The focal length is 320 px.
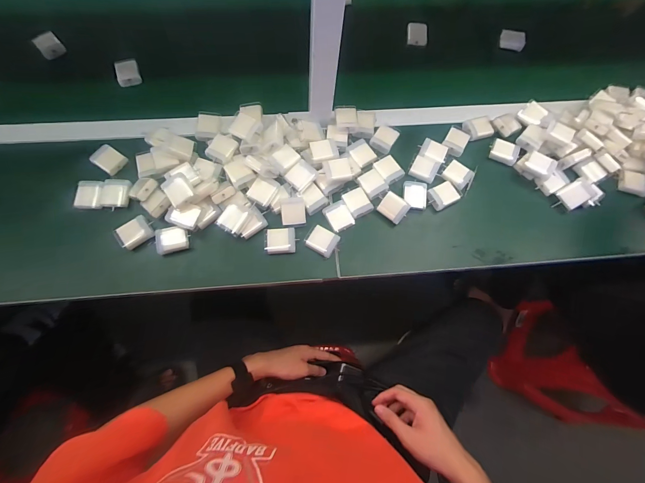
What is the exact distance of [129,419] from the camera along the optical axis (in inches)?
15.27

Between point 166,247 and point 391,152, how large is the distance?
438mm

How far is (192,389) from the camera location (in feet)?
1.63

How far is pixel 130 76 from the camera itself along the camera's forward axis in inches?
25.14

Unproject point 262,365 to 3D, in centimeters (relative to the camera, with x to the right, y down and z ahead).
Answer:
(-10.5, 22.0, 55.9)

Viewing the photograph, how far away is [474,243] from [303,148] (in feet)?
1.17

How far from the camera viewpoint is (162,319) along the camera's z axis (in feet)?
4.02

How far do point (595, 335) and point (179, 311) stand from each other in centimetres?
137.7

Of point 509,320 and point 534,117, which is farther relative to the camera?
point 509,320

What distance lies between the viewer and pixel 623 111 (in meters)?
0.58

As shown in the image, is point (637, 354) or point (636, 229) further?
point (637, 354)

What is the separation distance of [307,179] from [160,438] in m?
0.43

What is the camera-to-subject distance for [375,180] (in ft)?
1.91

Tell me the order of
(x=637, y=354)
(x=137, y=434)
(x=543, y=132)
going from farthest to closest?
(x=637, y=354), (x=543, y=132), (x=137, y=434)

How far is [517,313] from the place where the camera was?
3.797ft

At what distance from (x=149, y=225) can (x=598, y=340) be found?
3.625ft

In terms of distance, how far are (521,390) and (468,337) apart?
2.338ft

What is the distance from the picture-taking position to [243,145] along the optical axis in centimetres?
56.8

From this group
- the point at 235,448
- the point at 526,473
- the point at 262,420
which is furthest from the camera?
the point at 526,473

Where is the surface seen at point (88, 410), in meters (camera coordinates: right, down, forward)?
(-0.782, 0.566, 1.056)

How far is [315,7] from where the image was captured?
0.41 metres

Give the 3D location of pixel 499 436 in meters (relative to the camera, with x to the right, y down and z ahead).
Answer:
(0.634, 0.700, 1.132)
